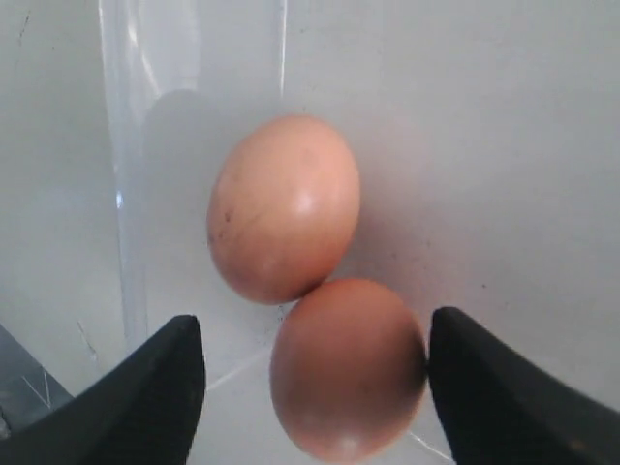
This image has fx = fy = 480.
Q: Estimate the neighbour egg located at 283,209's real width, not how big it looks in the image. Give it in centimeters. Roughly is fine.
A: 4 centimeters
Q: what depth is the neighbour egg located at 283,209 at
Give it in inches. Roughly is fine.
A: 5 inches
